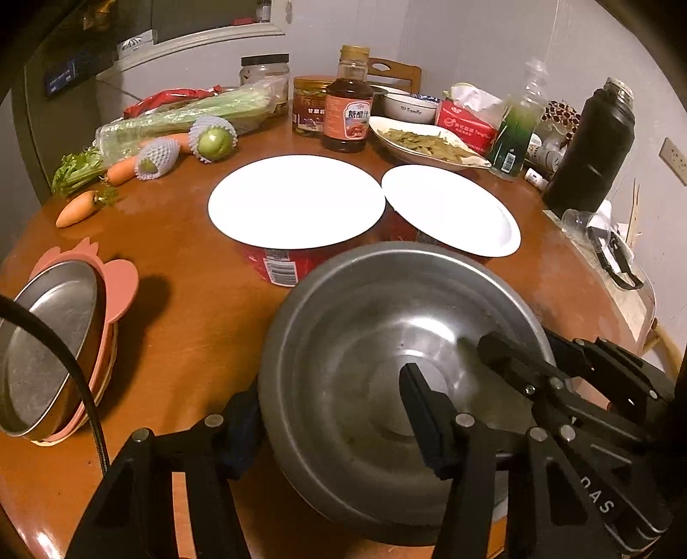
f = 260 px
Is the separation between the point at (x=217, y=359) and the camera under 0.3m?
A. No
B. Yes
B
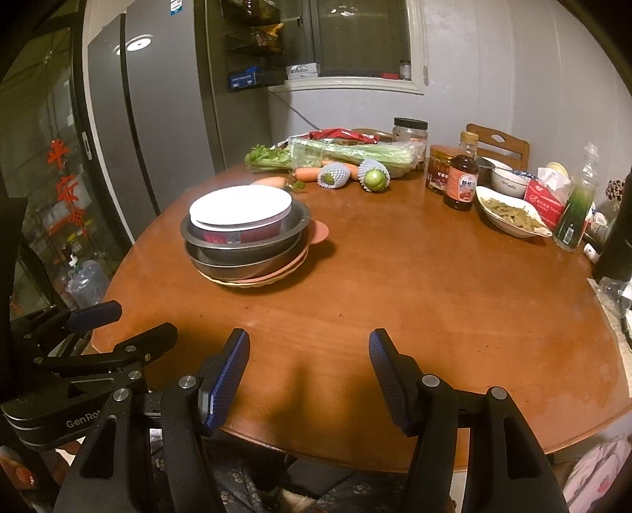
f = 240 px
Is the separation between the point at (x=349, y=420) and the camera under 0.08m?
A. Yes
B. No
B
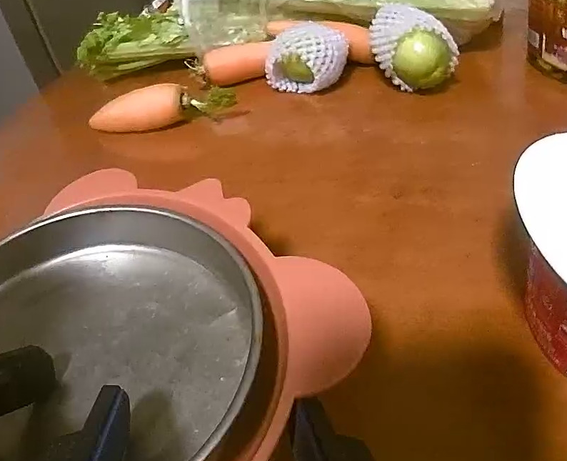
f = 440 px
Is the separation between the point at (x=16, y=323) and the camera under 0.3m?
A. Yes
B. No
A
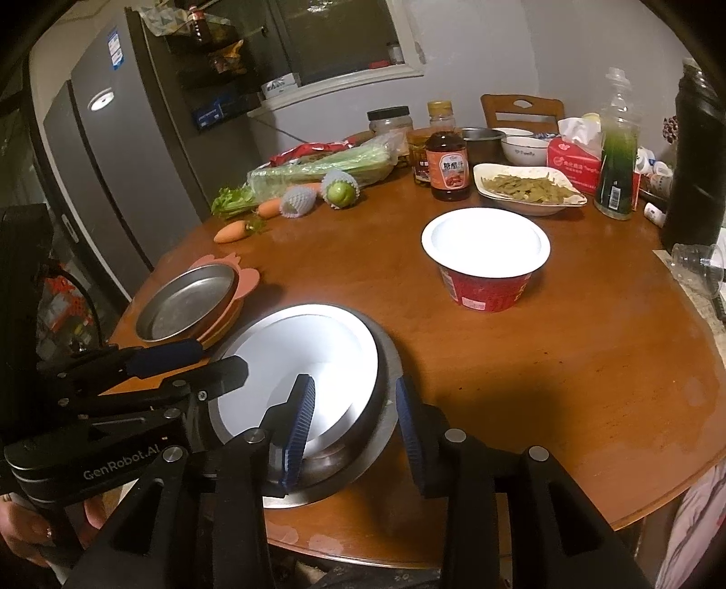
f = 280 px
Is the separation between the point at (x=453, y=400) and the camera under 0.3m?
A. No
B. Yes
B
